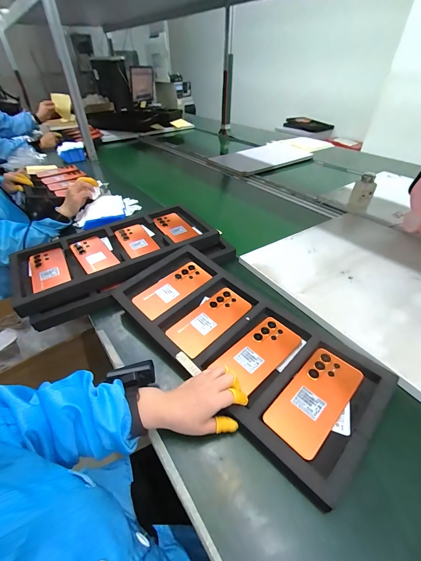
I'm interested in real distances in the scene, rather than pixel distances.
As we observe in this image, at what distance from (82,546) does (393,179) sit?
4.715ft

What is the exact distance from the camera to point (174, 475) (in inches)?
13.10

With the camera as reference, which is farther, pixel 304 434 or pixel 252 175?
pixel 252 175

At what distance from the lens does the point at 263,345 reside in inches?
17.97

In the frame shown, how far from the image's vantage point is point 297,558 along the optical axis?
272mm

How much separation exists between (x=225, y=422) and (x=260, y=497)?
91 millimetres

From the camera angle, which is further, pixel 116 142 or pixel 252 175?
pixel 116 142

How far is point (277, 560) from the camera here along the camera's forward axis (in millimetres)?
272

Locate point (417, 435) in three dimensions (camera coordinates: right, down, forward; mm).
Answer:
(289, 217, 360)

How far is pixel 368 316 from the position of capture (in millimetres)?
509

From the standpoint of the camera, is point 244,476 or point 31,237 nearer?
point 244,476

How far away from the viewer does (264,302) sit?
522 millimetres

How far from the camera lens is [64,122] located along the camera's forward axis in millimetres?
1804

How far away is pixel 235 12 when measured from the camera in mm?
1511

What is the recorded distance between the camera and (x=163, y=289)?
0.547 meters

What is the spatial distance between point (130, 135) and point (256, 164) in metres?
0.958

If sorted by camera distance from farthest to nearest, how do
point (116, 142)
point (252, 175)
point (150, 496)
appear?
1. point (116, 142)
2. point (252, 175)
3. point (150, 496)

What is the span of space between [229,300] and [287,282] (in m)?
0.145

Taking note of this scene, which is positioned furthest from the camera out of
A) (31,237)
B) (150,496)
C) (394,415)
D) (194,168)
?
(194,168)

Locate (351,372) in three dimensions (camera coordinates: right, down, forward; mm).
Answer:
(225, 148, 412)

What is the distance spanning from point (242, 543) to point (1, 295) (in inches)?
43.53

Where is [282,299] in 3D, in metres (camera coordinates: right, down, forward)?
(0.152, 0.040, 0.546)

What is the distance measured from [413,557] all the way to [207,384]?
28.1cm
